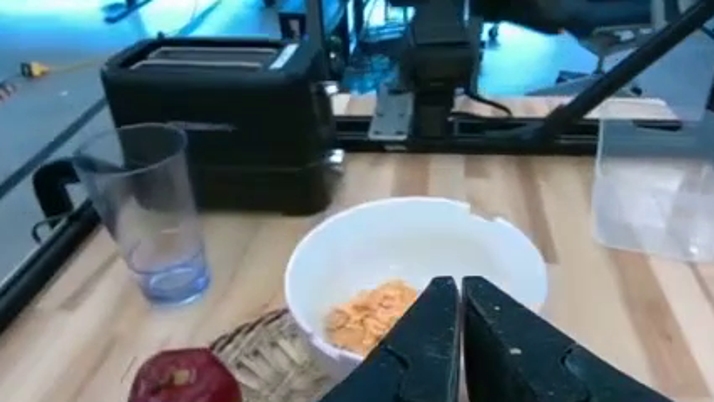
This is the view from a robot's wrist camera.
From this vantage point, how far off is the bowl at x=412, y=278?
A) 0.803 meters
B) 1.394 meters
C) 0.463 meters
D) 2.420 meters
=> C) 0.463 meters
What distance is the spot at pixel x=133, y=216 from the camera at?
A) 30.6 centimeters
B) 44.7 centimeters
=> B) 44.7 centimeters
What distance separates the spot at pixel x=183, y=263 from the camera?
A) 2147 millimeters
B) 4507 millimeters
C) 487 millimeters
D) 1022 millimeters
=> C) 487 millimeters
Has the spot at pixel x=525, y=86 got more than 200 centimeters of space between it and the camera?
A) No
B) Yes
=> B) Yes
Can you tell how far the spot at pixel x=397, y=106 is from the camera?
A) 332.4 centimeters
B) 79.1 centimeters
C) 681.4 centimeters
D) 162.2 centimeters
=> B) 79.1 centimeters
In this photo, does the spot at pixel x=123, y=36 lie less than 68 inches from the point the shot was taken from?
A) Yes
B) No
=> B) No
